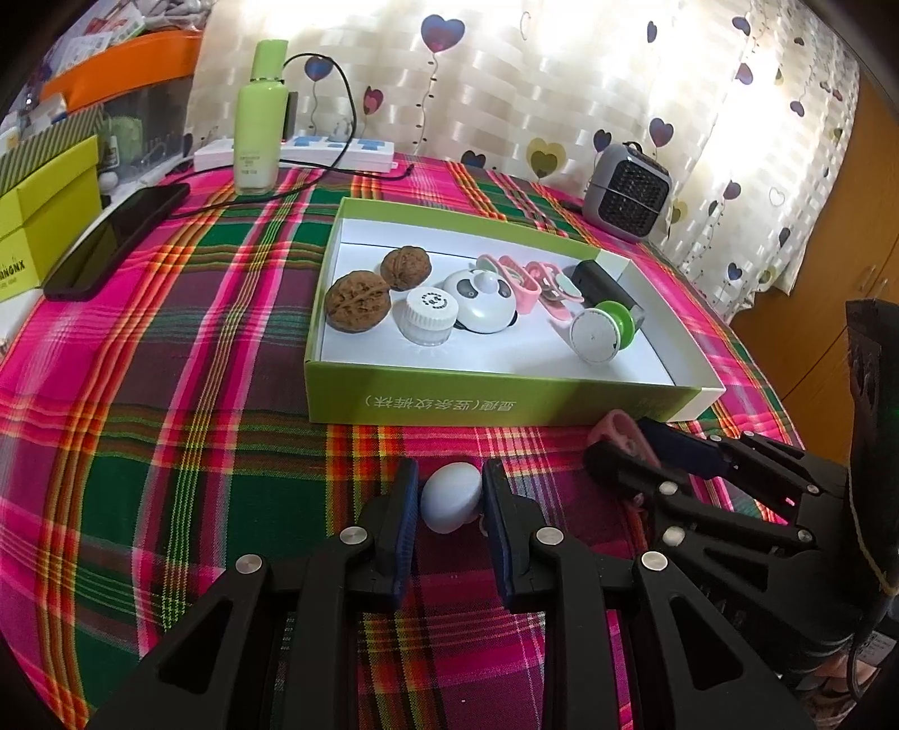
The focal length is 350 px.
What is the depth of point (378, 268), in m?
0.207
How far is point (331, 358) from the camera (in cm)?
15.1
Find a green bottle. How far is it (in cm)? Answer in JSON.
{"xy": [248, 135], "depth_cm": 20.3}
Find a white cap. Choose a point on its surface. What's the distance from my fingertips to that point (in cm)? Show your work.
Where the fingertips would meet: pixel (448, 472), depth ~ 13.1 cm
White cap: pixel (432, 310), depth ~ 16.2 cm
Forward = object depth - fingertip depth = 16.2 - 13.1 = 3.1 cm
Right of the fingertips ~ -0.8 cm
Down from the fingertips ~ -6.9 cm
Straight-line distance = sqrt(forward**2 + right**2 + down**2) = sqrt(3.1**2 + (-0.8)**2 + (-6.9)**2) = 7.6 cm
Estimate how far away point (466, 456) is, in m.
0.139
